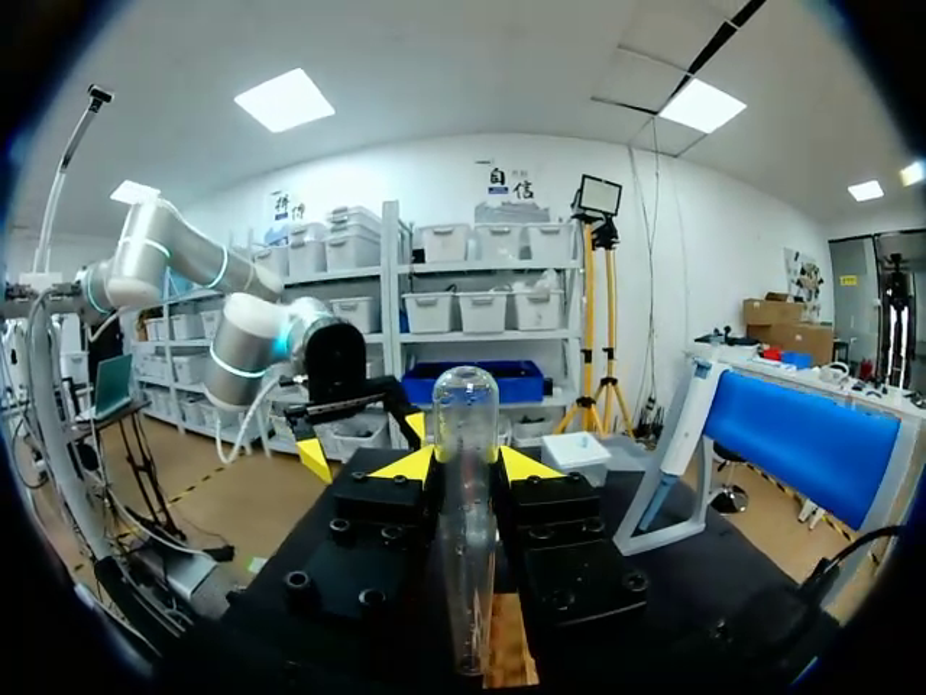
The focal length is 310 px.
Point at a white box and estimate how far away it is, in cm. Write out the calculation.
Location: (426, 307)
Edges: (407, 312), (450, 312)
Size in the image = 450 - 407 = 43 px
True size ≈ 25.5 cm
Distance from the camera = focal length × true size / size in the image = 310 × 25.5 / 43 = 183.8 cm
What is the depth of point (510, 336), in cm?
177.6
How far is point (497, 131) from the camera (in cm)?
219.1
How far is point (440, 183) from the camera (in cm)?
226.8
